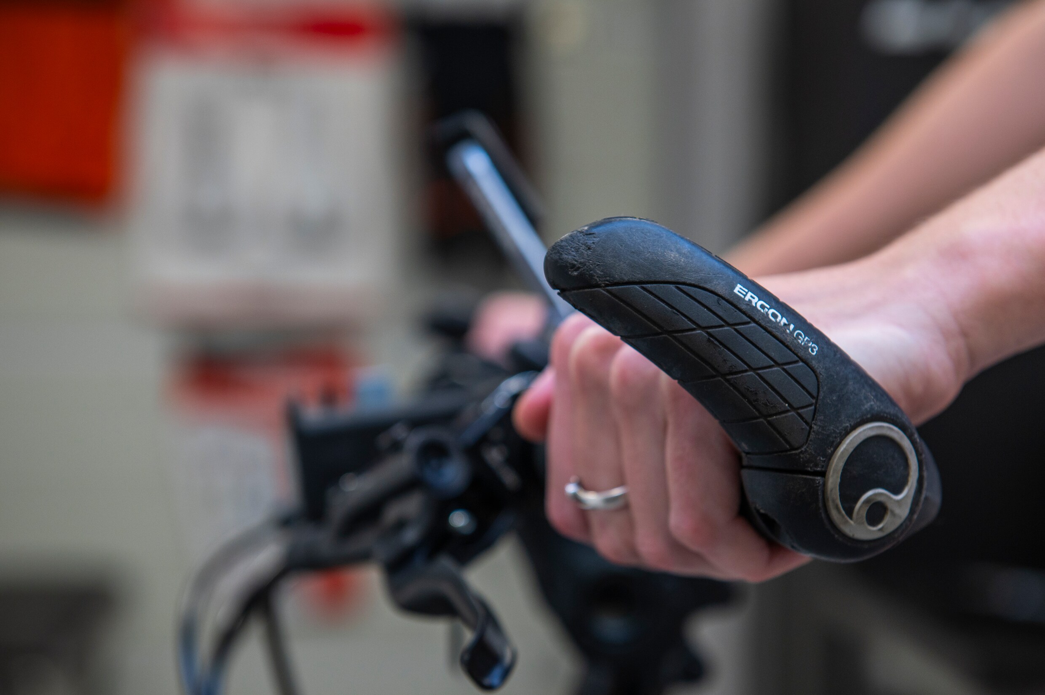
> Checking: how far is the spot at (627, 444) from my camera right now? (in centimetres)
37.3 cm.
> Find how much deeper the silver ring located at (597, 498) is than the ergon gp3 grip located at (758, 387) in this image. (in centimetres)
6.9 cm.
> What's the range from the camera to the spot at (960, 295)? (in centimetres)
35.5 cm.
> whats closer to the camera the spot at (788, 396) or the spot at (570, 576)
The spot at (788, 396).
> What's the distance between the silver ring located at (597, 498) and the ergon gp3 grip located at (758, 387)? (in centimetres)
8.6 cm.
